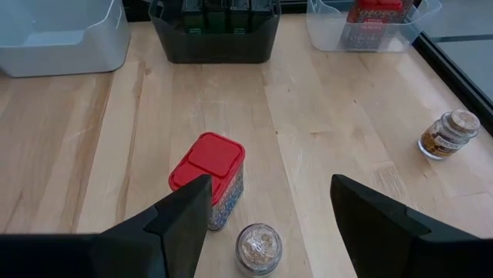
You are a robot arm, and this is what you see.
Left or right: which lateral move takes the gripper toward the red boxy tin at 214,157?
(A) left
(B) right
(A) left
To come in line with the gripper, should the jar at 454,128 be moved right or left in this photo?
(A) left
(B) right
(A) left
